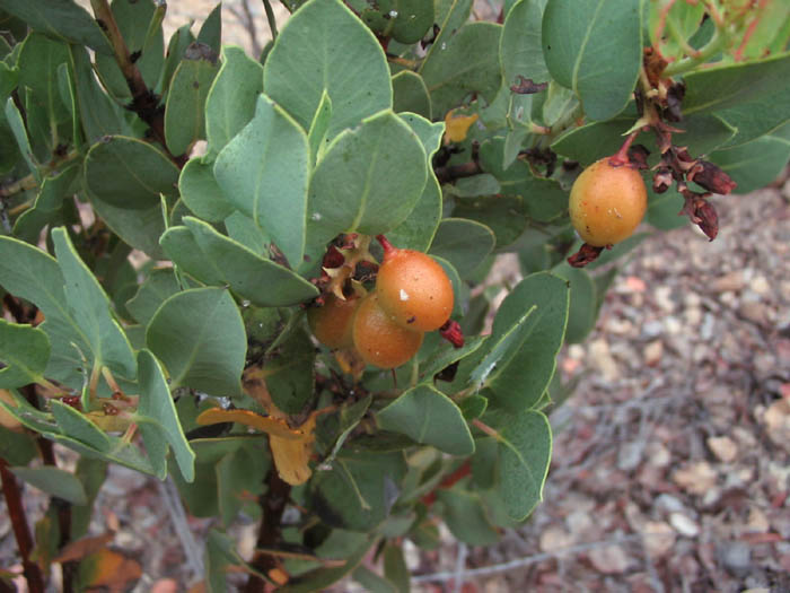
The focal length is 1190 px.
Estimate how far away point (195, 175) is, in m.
0.191
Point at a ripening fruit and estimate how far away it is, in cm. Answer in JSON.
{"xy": [414, 289], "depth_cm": 17.9}
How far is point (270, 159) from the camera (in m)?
0.168
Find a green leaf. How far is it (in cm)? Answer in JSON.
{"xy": [615, 129], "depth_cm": 20.0}
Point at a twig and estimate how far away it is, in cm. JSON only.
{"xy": [525, 559], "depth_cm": 40.5}
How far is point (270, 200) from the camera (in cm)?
17.2
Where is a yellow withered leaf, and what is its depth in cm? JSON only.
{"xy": [251, 421], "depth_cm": 20.7}
